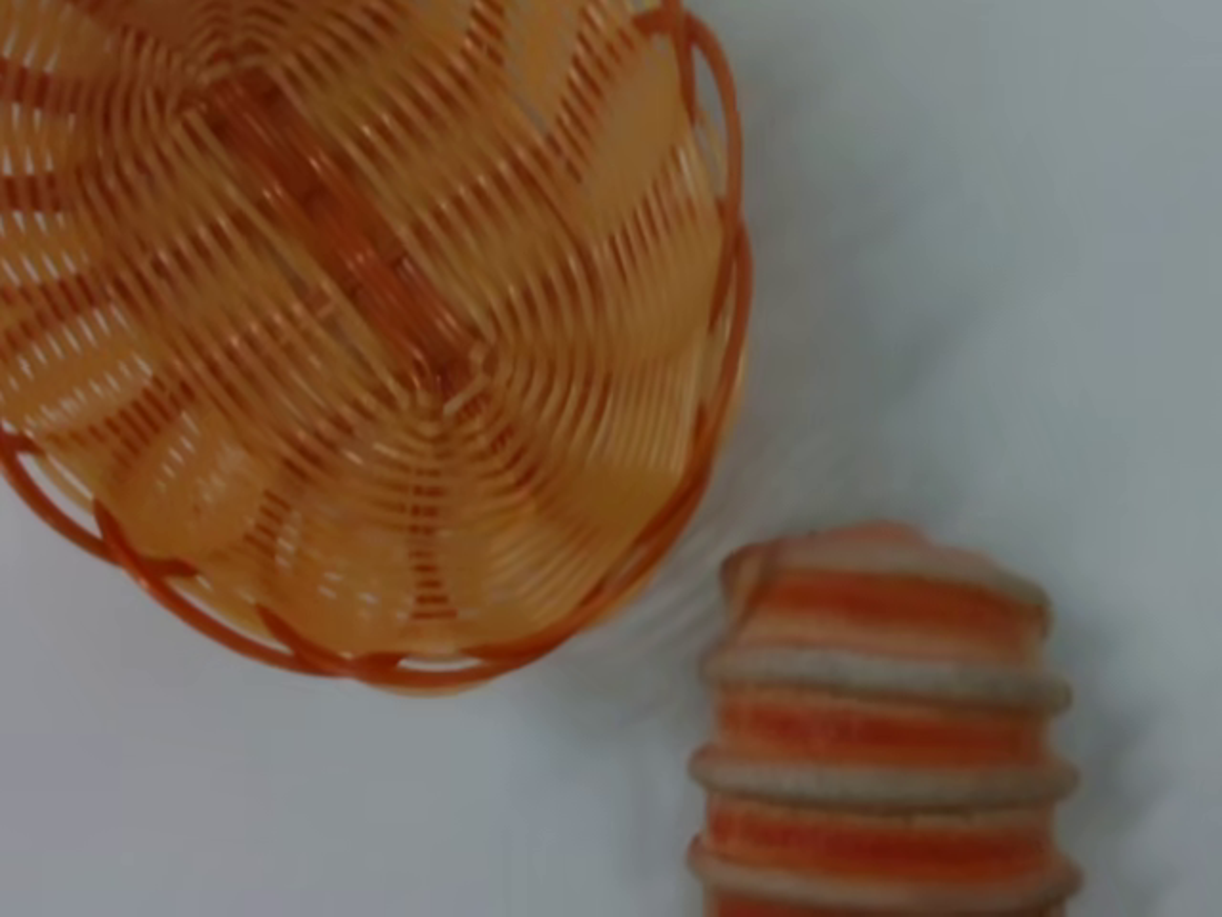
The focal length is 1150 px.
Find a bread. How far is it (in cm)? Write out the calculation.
Position in the image: (877, 763)
Endpoints: (713, 720), (1054, 720)
Size in the image = 1054 - 713 = 341 px
True size ≈ 5.3 cm
Distance from the camera = focal length × true size / size in the image = 1150 × 5.3 / 341 = 17.9 cm
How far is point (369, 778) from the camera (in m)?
0.21
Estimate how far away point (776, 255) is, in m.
0.22
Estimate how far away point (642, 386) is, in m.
0.20
